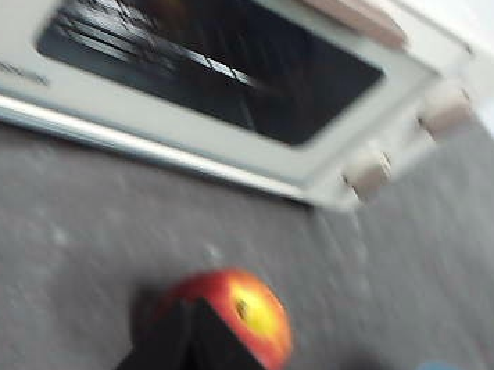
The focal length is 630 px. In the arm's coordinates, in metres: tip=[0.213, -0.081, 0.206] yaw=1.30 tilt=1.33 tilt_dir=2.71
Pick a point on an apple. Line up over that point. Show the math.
Apple: at (244, 316)
Where the gripper would land: below the image
Error right in the image ≈ 0.117 m
Error up in the image ≈ 0.139 m
Image right, in the arm's axes = (cos(yaw), sin(yaw)) = (cos(1.30), sin(1.30)) = (0.267, 0.964)
Image up, in the arm's axes = (-sin(yaw), cos(yaw)) = (-0.964, 0.267)
Move = error right × image right + error up × image up = 0.117 × (0.267, 0.964) + 0.139 × (-0.964, 0.267) = (-0.103, 0.150) m
New position = tip + move = (0.213, -0.081) + (-0.103, 0.150) = (0.110, 0.069) m
Distance to move = √((-0.103)² + 0.150²) = 0.182 m
Already lined up (within 0.02 m)? 0.182 ≥ 0.02, so no
